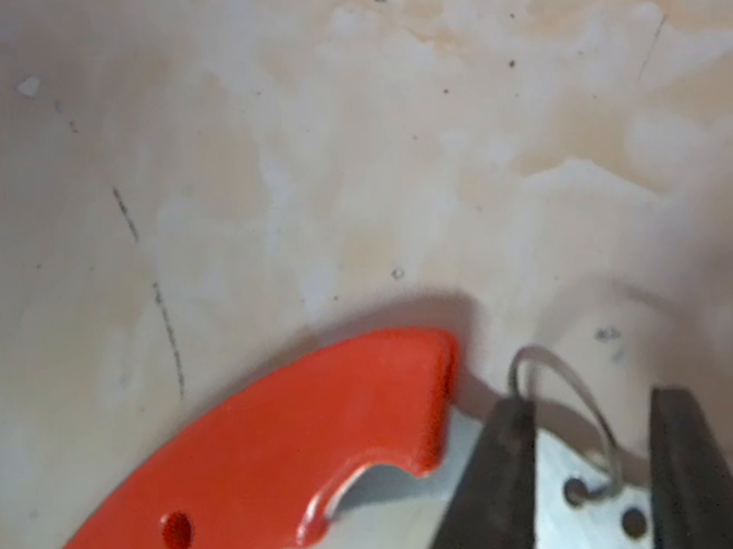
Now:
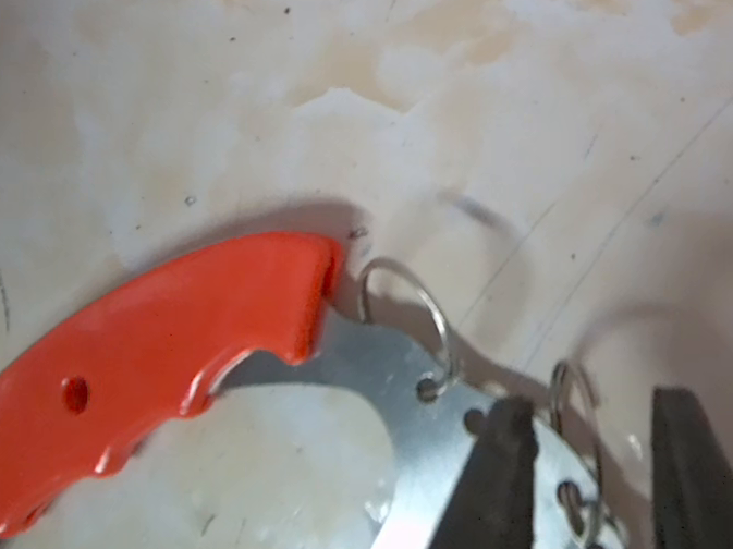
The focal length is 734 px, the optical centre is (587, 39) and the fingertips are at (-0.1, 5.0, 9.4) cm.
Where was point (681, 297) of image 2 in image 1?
out of view
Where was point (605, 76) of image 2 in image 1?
out of view
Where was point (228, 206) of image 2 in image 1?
[443, 285]
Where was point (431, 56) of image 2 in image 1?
[695, 130]
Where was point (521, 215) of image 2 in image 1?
out of view
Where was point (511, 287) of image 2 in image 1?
out of view
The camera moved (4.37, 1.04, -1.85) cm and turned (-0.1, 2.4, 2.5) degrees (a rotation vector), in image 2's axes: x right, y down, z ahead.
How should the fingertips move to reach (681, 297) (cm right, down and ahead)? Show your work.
In image 1: out of view, so can't triangulate
Depth ≈ 11.9 cm
Right of the camera ≈ 1.5 cm
Down from the camera ≈ 3.9 cm
From the fingertips = (right, down, depth) - fingertips = (1.5, 3.9, 11.9) - (-0.1, 5.0, 9.4) = (1.6, -1.1, 2.5) cm
Would the fingertips close on that exact spot? no
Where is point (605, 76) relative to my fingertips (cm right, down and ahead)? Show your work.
In image 1: out of view, so can't triangulate
Depth ≈ 13.0 cm
Right of the camera = (x - centre x) * depth / focal length = (605 - 587) * 13.0 / 734 = 0.3 cm
Down from the camera = (y - centre y) * depth / focal length = (76 - 39) * 13.0 / 734 = 0.7 cm
From the fingertips = (right, down, depth) - fingertips = (0.3, 0.7, 13.0) - (-0.1, 5.0, 9.4) = (0.4, -4.3, 3.6) cm
Would the fingertips close on that exact spot? no
